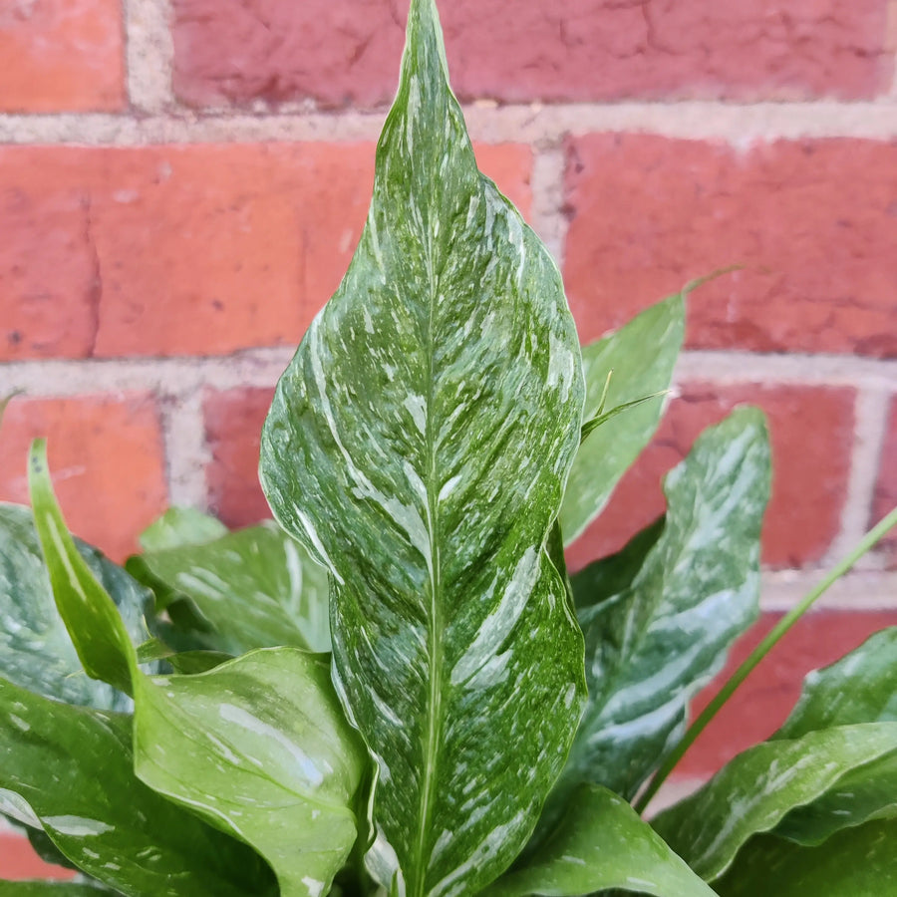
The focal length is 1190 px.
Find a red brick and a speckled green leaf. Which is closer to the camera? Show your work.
Red brick: at (793, 465), depth ≈ 41.5 cm
Speckled green leaf: at (669, 609), depth ≈ 31.0 cm
Depths: 31.0 < 41.5
Answer: speckled green leaf
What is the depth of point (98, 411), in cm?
39.7
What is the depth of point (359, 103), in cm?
37.3
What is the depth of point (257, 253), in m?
0.383
